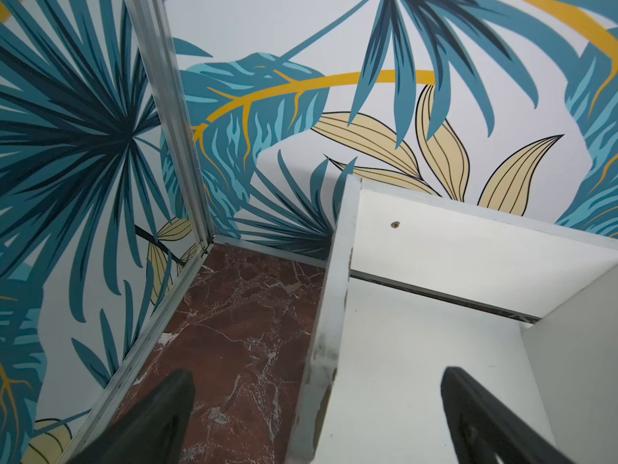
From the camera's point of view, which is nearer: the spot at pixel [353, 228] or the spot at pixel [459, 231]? The spot at pixel [353, 228].
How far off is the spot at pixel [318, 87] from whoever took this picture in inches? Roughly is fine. 15 in.
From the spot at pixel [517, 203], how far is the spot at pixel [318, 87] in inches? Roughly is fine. 15 in.
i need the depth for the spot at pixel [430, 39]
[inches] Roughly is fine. 12 in.
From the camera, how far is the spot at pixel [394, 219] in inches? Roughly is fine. 7 in.
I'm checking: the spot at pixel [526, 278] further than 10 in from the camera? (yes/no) No.
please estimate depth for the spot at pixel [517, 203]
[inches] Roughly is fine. 17 in.
